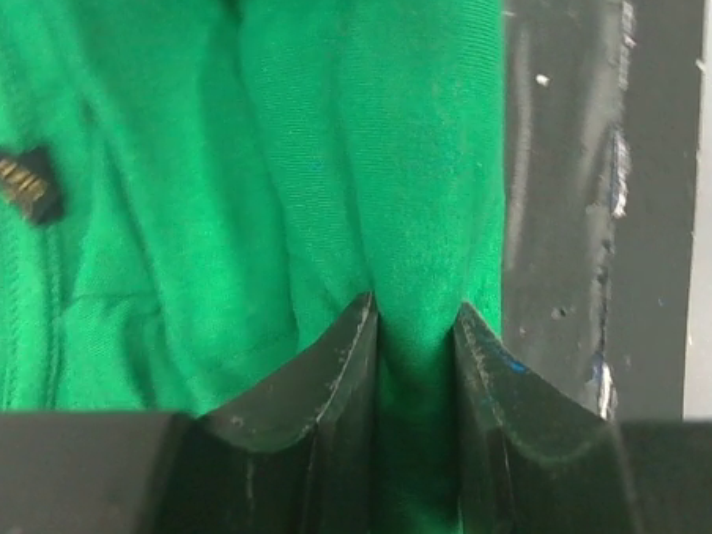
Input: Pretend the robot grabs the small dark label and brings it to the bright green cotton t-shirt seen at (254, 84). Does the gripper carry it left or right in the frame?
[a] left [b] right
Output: b
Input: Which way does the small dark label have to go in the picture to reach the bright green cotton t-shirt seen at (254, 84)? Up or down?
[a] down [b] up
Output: b
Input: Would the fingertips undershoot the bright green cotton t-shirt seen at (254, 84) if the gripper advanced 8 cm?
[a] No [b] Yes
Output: a
